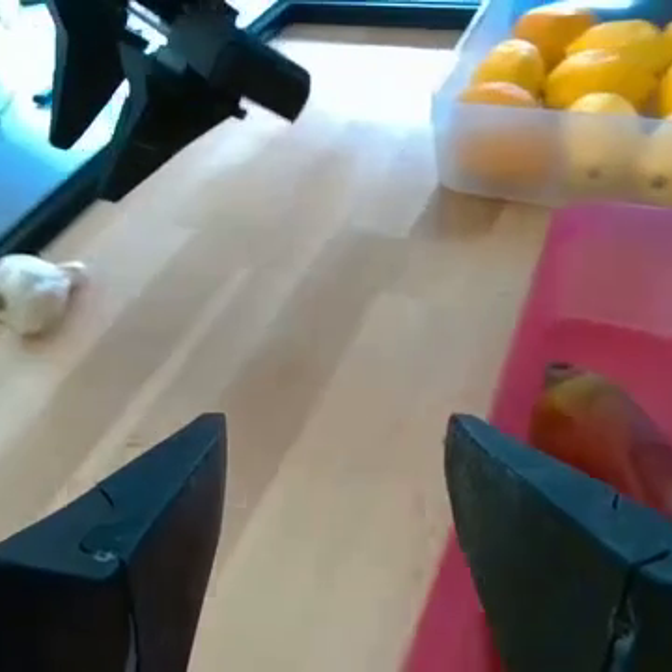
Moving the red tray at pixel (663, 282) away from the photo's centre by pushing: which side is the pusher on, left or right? left
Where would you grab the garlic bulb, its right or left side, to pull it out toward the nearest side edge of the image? left
